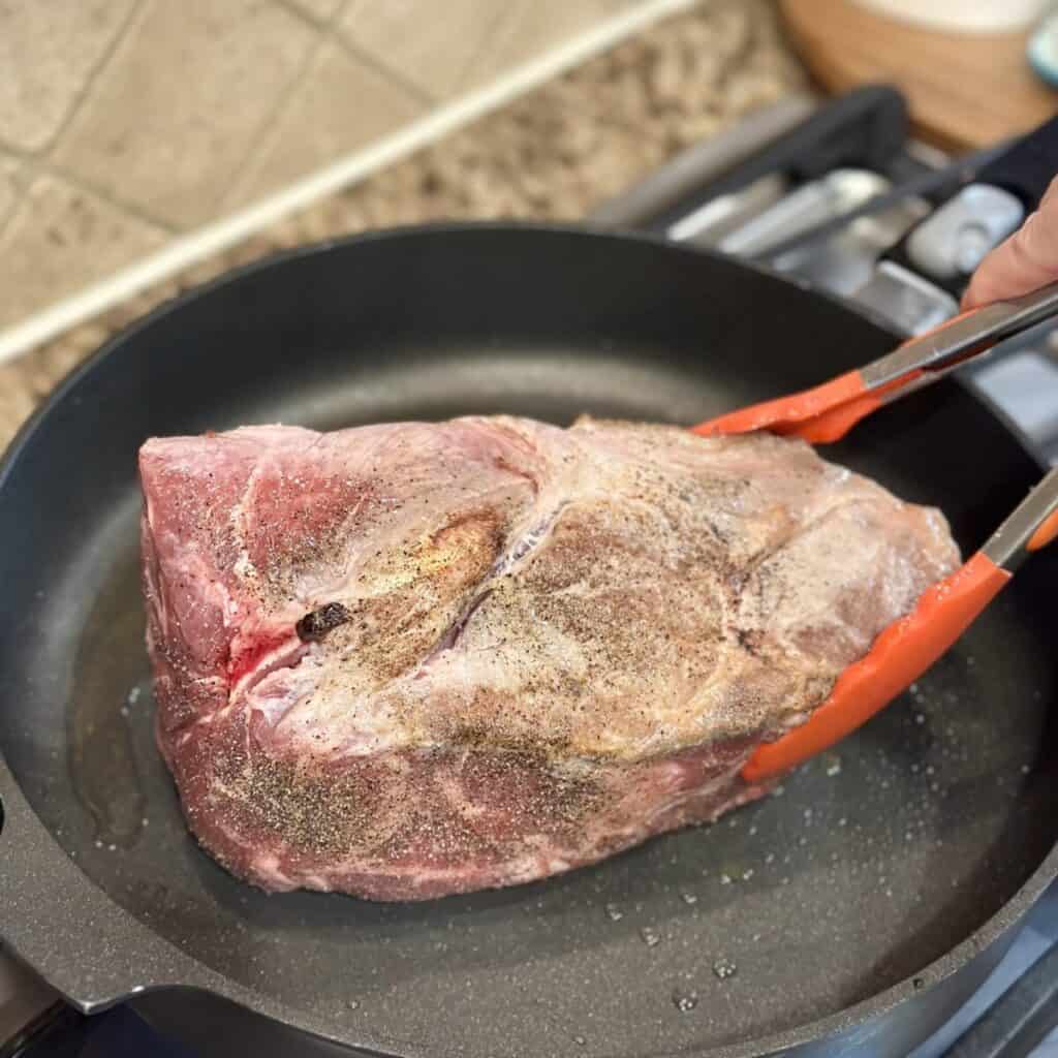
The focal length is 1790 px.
(1) point (114, 63) or the raw meat nearer to camera
Solution: the raw meat
(2) How far is the raw meat at (495, 633) from the orange silicone tong tip at (885, 665)?
Solution: roughly 10.6 cm
(3) how far between point (505, 644) and point (280, 619)
Solution: roughly 5.7 cm
(4) how far is point (114, 63) from point (581, 629) in real life
Solution: roughly 27.3 cm
(5) What depth would a depth sensor at the camera report for the orange silicone tong tip at (885, 665)?
Solution: roughly 47.5 cm
(6) Distance of point (581, 629) from camera < 28 cm? True or false?
Solution: false
(7) Distance of point (280, 619) from the lens?
Solution: roughly 44.7 cm
